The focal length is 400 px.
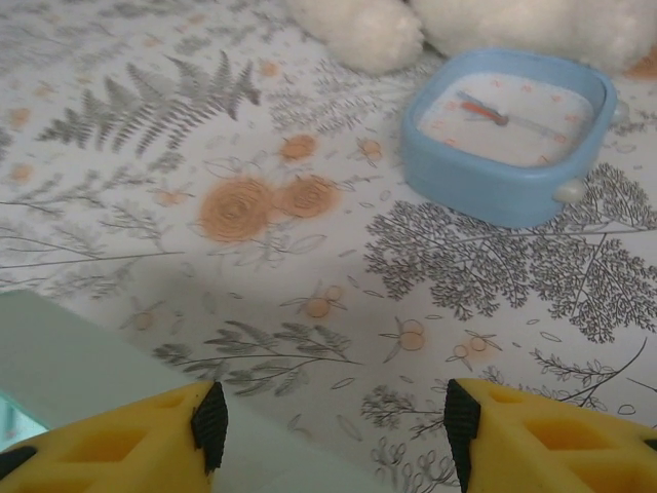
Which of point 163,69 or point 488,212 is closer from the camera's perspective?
point 488,212

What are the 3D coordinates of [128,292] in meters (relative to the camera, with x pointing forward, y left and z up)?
(0.212, 0.108, -0.024)

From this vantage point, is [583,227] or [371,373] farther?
[583,227]

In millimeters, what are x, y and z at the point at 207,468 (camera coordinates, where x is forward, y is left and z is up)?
(82, 26, -46)

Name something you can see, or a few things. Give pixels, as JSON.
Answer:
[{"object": "box", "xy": [72, 353]}]

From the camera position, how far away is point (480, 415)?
7.5 cm

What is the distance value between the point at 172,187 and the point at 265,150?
61 mm

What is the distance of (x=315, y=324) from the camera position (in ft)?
0.642

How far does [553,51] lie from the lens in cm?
21.2

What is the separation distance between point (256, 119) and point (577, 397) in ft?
0.776

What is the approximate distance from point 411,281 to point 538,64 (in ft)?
0.447

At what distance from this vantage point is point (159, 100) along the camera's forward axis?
28.4 centimetres

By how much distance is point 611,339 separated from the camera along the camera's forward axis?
18.0 centimetres

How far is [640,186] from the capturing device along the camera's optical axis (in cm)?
21.8

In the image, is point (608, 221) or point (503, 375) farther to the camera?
point (608, 221)

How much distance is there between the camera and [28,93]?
30.0cm

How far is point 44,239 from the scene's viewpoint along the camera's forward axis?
23.3 centimetres

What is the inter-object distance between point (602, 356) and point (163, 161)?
0.861 ft
